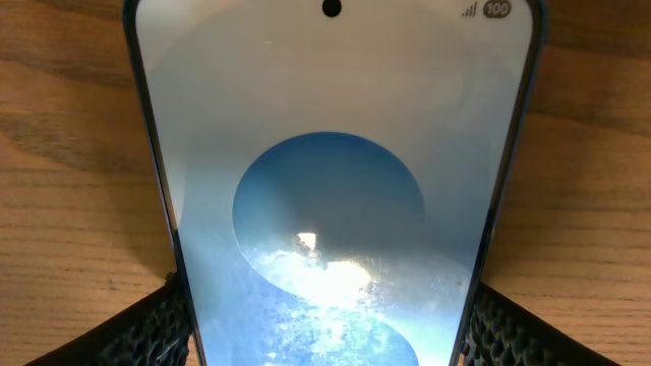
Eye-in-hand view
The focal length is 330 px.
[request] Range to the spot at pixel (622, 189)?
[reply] 8.0 cm
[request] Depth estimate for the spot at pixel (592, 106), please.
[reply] 7.1 cm
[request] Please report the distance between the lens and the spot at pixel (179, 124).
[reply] 6.6 cm
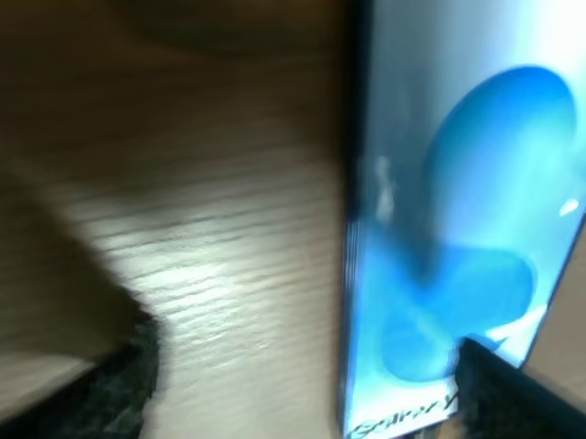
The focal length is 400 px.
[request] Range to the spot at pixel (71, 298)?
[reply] 8.4 cm
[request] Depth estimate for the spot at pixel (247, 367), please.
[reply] 11.1 cm
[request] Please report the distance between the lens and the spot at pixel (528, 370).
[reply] 17.0 cm
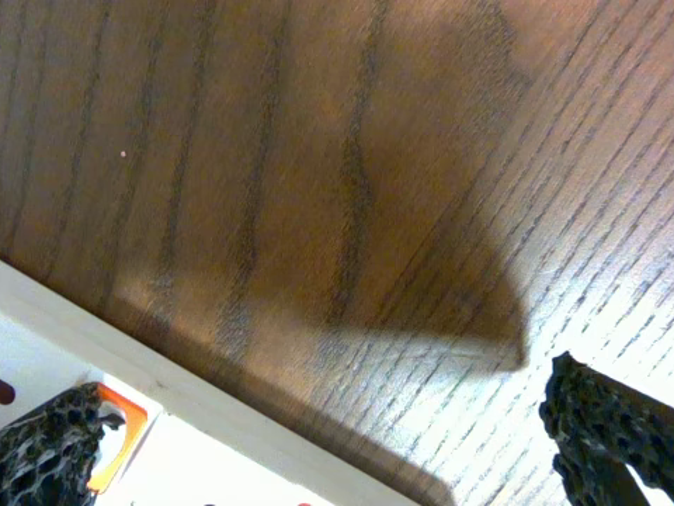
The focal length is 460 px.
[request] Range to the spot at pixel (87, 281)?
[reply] 11.1 cm
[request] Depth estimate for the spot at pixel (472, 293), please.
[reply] 10.6 cm
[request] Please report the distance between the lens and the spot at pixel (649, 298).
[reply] 10.4 cm
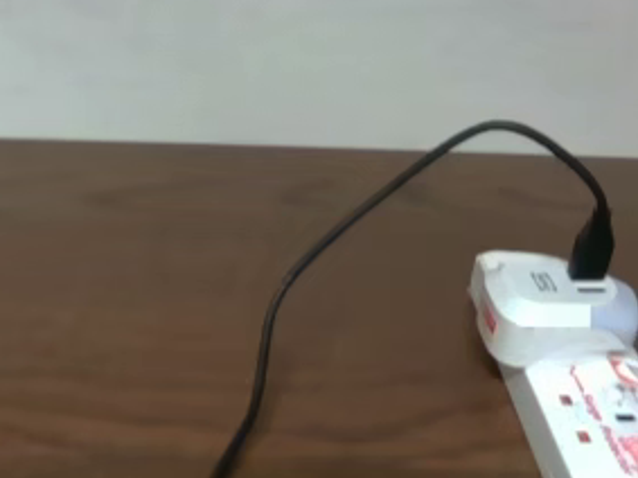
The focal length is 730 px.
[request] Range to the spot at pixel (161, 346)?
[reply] 38.2 cm
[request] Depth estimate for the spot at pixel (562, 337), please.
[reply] 34.0 cm
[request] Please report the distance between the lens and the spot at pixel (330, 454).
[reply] 32.5 cm
